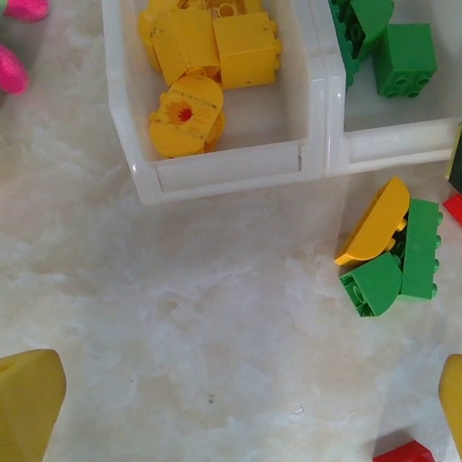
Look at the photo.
width of the smaller green brick at 403,57 - 0.042 m
the smaller green brick at 403,57 depth (from camera) - 0.263 m
